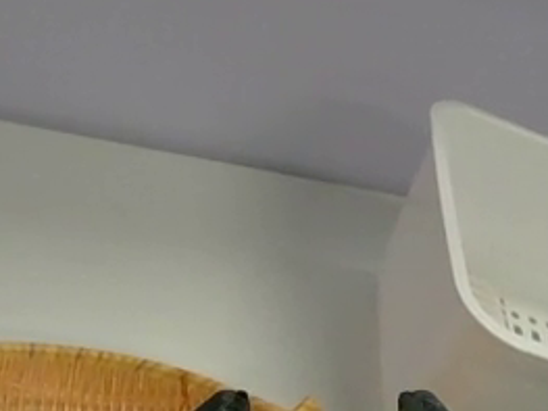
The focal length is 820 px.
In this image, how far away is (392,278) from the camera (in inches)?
25.48

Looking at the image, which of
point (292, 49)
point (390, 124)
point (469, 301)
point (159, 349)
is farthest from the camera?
point (390, 124)

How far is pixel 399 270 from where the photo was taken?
62.8 centimetres

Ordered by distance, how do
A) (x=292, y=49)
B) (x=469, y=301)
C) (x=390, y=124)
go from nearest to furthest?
(x=469, y=301)
(x=292, y=49)
(x=390, y=124)

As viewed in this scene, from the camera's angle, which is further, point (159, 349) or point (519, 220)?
point (519, 220)

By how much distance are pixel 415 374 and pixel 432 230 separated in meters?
0.097

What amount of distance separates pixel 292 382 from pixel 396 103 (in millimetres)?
321

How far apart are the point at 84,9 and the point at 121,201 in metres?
0.151

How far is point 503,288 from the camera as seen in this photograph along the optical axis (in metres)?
0.731

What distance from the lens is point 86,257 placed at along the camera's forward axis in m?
0.617

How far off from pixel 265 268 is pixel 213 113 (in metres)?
0.162

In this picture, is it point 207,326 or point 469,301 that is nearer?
point 469,301

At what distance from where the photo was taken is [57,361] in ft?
1.637

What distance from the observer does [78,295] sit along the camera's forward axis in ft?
1.916

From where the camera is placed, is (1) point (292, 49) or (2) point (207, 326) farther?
(1) point (292, 49)

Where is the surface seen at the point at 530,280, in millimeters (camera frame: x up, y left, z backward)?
(-68, -235, -727)

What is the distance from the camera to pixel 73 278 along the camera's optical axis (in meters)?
0.595

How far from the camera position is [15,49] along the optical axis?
0.688m

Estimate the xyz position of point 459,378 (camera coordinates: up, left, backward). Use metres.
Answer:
(-0.104, -0.112, -0.477)

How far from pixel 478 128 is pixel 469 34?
0.137 meters

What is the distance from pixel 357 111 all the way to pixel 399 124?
1.86 inches

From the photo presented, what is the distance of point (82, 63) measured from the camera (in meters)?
0.706

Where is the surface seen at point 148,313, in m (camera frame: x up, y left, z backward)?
(-0.079, 0.089, -0.593)
